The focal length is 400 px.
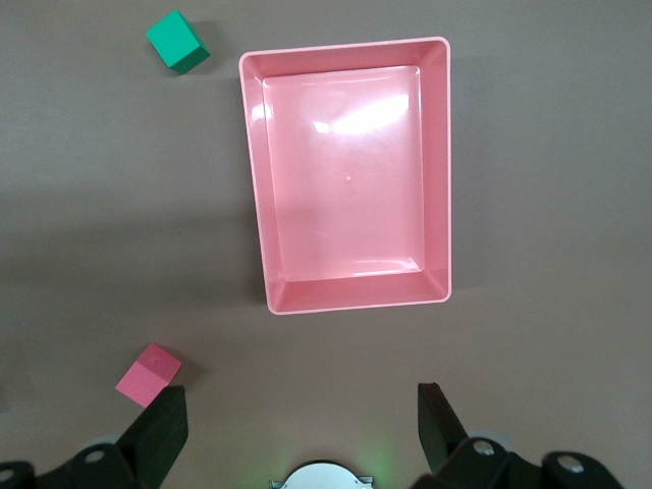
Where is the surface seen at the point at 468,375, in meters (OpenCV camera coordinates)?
(0.231, 0.214, 0.649)

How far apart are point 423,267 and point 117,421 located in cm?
57.5

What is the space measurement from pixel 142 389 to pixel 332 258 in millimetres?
345

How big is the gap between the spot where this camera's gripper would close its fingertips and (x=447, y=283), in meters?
0.389

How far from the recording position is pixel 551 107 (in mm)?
547

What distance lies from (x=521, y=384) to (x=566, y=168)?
355 millimetres

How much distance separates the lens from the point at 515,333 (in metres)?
0.631

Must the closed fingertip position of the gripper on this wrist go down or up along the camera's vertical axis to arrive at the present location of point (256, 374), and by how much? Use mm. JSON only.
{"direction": "down", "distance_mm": 151}

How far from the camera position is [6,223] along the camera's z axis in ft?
1.914

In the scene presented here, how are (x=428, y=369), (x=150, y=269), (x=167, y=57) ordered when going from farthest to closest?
1. (x=428, y=369)
2. (x=150, y=269)
3. (x=167, y=57)

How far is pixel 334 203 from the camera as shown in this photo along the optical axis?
1.902 ft

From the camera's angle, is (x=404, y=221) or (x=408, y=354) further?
(x=408, y=354)

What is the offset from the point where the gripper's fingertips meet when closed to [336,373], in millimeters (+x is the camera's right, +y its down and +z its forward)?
(24, 149, 483)

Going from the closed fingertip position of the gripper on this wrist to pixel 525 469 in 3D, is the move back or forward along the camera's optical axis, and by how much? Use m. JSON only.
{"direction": "back", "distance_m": 0.061}

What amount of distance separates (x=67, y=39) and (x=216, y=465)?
701 mm

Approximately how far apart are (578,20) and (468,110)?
0.179 meters

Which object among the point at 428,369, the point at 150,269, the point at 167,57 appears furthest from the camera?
the point at 428,369

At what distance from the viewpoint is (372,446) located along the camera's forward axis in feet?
2.237

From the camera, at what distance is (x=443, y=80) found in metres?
0.462

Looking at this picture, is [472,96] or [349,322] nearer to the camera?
[472,96]

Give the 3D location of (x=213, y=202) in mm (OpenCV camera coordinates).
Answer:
(-169, -64, 578)

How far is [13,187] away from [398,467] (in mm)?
764

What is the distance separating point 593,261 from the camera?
1.974 ft

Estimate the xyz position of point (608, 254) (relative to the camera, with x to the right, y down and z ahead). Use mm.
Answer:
(430, 12, 599)

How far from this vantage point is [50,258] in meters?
0.597

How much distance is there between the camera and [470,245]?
595 mm
